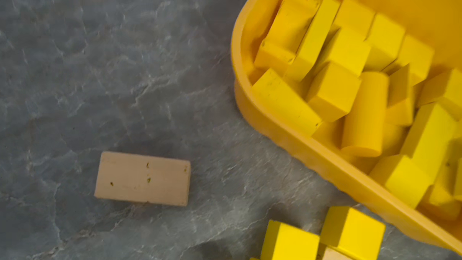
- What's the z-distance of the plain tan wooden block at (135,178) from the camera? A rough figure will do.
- 7 in, roughly.
